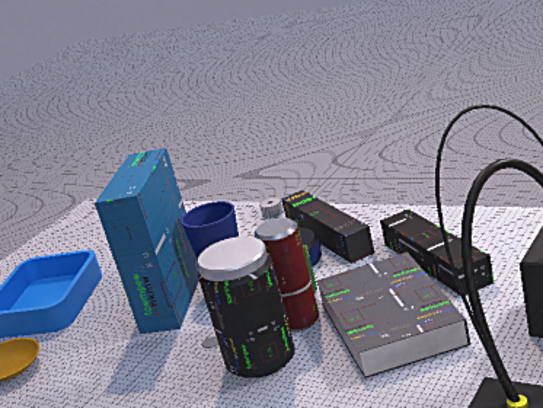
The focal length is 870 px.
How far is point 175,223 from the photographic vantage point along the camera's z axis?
46.55 inches

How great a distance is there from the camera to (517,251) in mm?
1121

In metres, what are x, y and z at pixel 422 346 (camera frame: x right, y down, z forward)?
(0.163, 0.153, 0.954)

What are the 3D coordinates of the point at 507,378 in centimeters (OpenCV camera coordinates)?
(20.7, 15.4, 78.6)

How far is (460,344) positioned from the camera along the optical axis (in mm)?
964

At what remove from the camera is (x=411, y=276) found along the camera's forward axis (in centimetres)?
105.7

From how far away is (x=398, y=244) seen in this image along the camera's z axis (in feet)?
3.841

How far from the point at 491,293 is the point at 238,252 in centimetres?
31.0

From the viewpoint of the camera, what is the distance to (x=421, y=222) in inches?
45.85

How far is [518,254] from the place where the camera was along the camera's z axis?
3.655 ft

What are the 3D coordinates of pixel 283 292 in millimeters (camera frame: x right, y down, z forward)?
(14, 105, 1040)

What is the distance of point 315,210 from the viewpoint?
126.6 cm

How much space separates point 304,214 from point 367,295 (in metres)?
0.257

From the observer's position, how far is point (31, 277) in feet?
4.476
